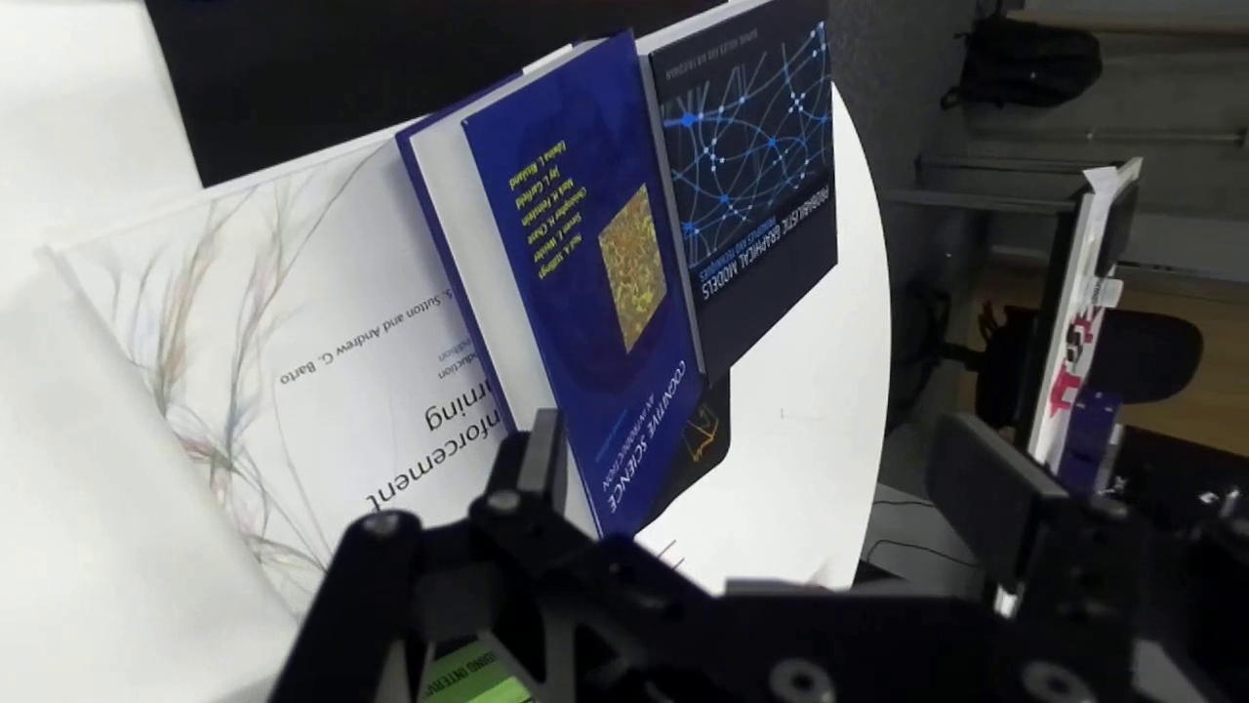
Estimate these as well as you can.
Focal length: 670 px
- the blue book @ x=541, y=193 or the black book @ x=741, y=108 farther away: The black book.
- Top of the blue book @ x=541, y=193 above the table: 96 mm.
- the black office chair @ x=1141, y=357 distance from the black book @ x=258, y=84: 3270 mm.
